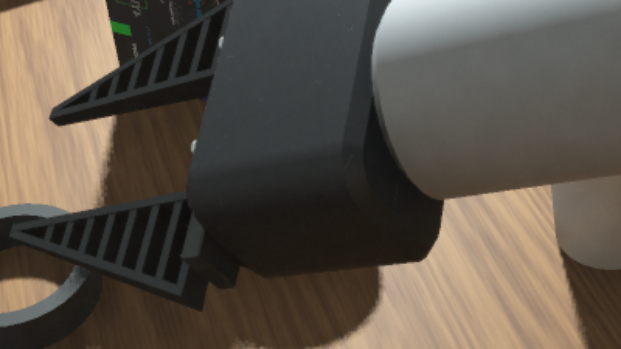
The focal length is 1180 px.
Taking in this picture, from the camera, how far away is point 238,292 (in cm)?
64.6

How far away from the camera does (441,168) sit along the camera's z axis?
27.6cm

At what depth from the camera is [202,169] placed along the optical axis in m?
0.29

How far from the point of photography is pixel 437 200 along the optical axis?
29.9 centimetres

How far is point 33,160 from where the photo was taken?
0.74 m

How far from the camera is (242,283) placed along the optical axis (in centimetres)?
65.1

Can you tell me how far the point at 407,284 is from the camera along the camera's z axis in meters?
0.64
